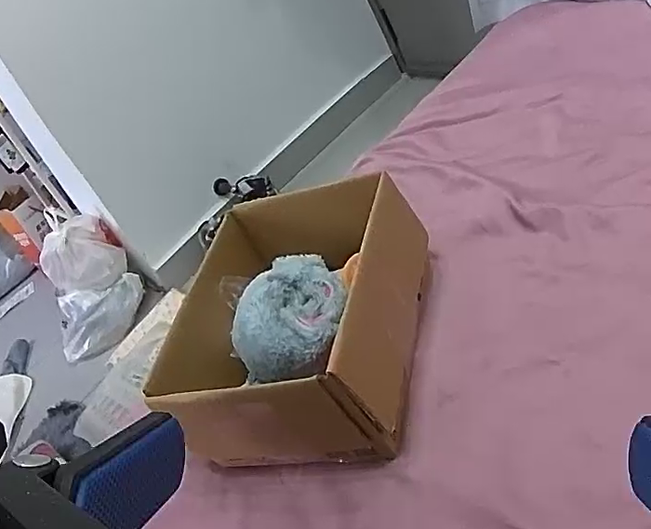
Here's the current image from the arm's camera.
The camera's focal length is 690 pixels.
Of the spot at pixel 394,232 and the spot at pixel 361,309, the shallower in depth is the spot at pixel 361,309.
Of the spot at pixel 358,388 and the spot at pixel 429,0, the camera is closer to the spot at pixel 358,388.
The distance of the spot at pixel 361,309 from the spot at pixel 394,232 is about 0.09 m.
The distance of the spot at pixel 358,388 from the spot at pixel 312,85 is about 1.46 m.
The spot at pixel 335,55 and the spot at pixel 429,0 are 0.29 m apart.
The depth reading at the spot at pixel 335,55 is 1.78 m.
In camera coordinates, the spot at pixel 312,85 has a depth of 1.76 m.
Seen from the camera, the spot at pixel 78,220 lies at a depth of 1.54 m.
